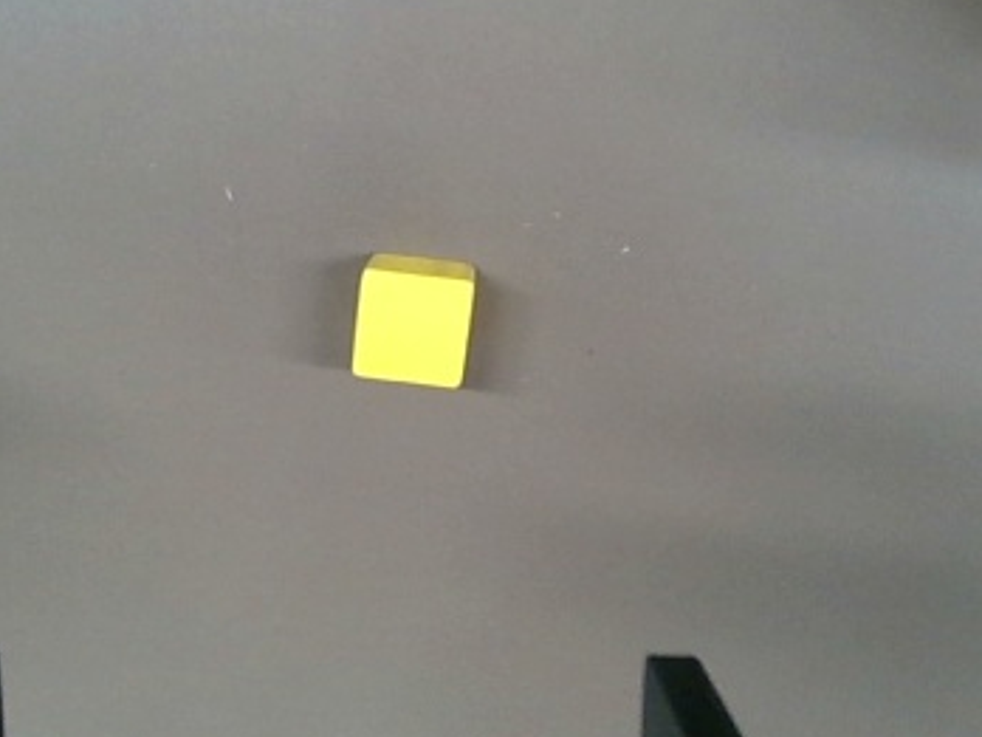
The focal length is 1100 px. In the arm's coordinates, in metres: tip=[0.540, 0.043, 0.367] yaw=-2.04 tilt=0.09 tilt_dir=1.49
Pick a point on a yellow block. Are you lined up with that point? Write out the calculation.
Yellow block: at (413, 328)
Where the gripper would land: (431, 311)
Error right in the image ≈ -0.008 m
Error up in the image ≈ -0.009 m
Image right, in the arm's axes = (cos(yaw), sin(yaw)) = (cos(-2.04), sin(-2.04)) = (-0.452, -0.892)
Image up, in the arm's axes = (-sin(yaw), cos(yaw)) = (0.892, -0.452)
Move = error right · image right + error up · image up = -0.008 · (-0.452, -0.892) + (-0.009) · (0.892, -0.452) = (-0.004, 0.011) m
New position = tip + move = (0.540, 0.043) + (-0.004, 0.011) = (0.536, 0.054) m
Distance to move = √((-0.004)² + 0.011²) = 0.012 m
Lined up (within 0.02 m)? 0.012 < 0.02, so yes
